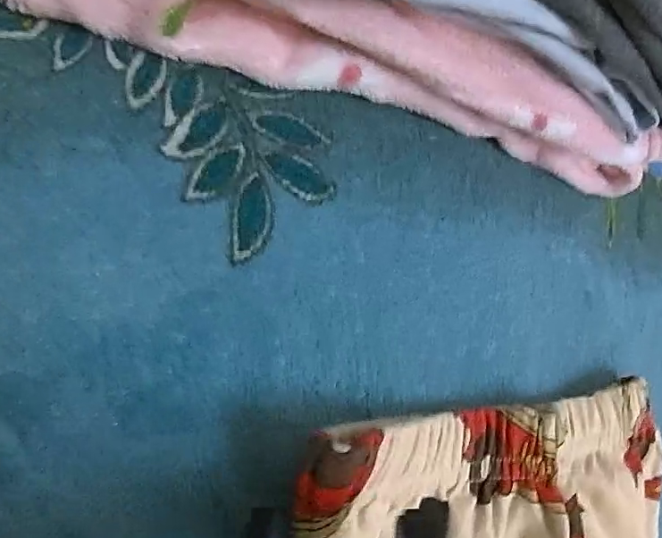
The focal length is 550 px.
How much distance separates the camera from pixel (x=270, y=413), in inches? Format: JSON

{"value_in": 5.4}

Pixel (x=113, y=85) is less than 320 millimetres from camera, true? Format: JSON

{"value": true}

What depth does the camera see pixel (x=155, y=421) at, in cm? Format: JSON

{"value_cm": 11.9}

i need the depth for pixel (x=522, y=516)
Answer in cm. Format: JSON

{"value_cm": 17.0}

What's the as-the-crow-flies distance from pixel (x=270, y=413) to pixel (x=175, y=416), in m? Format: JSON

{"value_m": 0.026}

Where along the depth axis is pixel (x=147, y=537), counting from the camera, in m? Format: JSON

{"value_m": 0.109}

